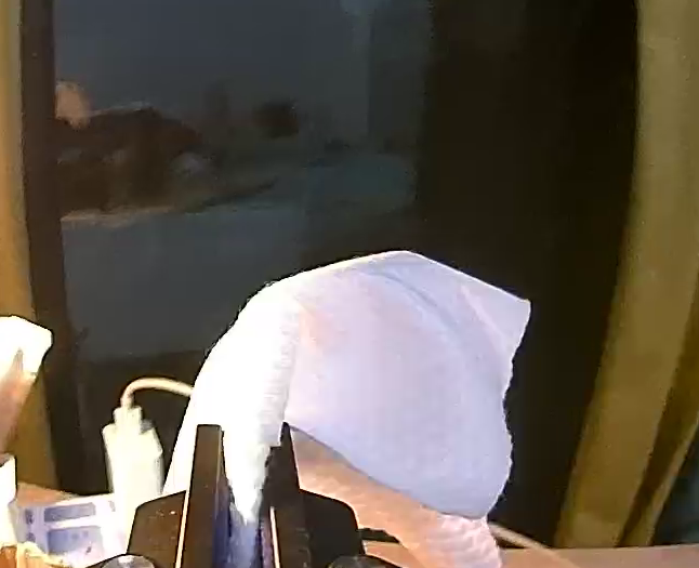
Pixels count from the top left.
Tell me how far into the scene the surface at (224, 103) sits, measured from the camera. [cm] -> The surface at (224, 103) sits about 69.8 cm away.
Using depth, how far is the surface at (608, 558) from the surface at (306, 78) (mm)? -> 573 mm or so.
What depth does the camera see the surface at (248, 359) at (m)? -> Roughly 0.132 m.
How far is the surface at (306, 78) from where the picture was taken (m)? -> It's about 0.726 m away.
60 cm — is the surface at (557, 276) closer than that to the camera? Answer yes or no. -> No
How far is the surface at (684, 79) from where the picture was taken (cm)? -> The surface at (684, 79) sits about 66.9 cm away.
